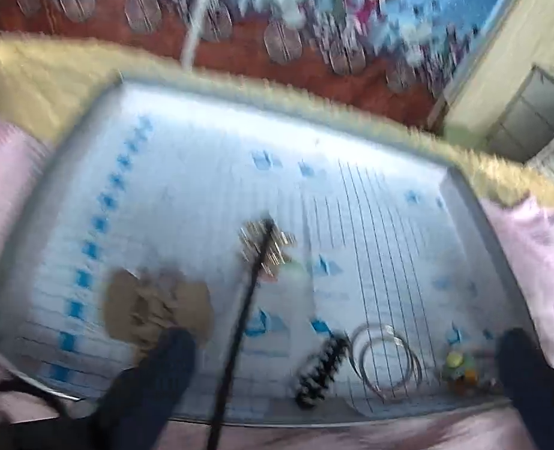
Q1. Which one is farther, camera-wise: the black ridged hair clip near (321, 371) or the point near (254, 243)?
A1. the point near (254, 243)

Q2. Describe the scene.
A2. A shallow grey-edged tray with a pale, lined bottom and blue marks holds several small items, including a gold-coloured piece, thin rings, a black ridged object and a brown piece. A long dark stick reaches over it, and dark gripper tips show at the lower left and right. Pink and yellow fabric lies around the tray, with a colourful patterned surface behind.

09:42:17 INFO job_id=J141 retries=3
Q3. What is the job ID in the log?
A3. The job ID is J141.

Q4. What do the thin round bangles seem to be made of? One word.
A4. Metal

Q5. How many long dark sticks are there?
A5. There is one long dark stick.

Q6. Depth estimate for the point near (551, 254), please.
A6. about 30.4cm

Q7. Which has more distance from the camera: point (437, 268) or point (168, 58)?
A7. point (168, 58)

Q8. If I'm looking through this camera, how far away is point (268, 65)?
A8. about 89.4cm

